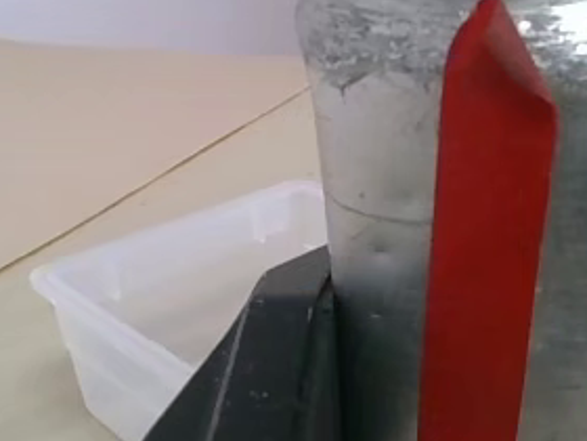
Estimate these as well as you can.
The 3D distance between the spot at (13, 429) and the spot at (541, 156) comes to 21.3 cm.
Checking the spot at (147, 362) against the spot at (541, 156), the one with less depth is the spot at (541, 156).
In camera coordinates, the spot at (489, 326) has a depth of 6.8 cm.
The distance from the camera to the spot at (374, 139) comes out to 7.2 cm.
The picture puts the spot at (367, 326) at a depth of 7.8 cm.
